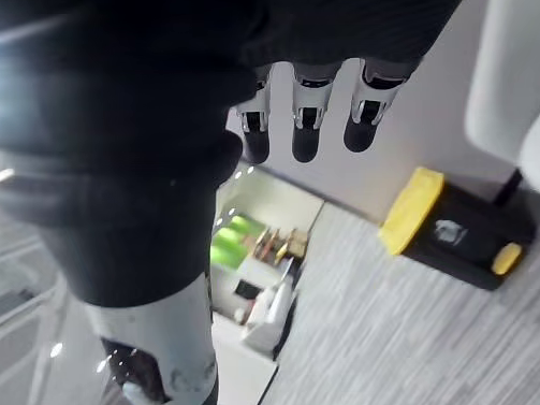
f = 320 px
From the viewpoint of this photo, the small dark bin is 116 cm away.
The physical width of the small dark bin comes out to 29 cm.
